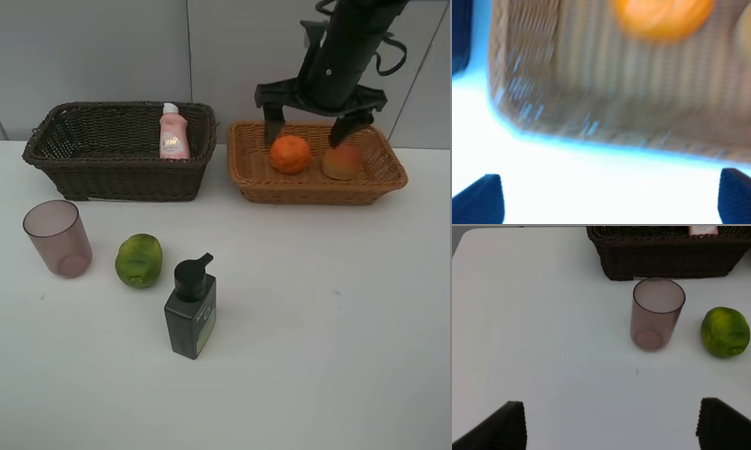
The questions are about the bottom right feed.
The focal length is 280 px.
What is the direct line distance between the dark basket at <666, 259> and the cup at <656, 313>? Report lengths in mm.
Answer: 171 millimeters.
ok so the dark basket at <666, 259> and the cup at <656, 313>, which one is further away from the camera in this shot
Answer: The dark basket.
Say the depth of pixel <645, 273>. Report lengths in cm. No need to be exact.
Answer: 52 centimeters.
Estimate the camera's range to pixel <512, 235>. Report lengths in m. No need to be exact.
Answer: 0.61 meters.
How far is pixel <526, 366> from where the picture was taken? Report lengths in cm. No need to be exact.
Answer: 42 centimeters.
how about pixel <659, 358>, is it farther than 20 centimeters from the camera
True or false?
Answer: True.
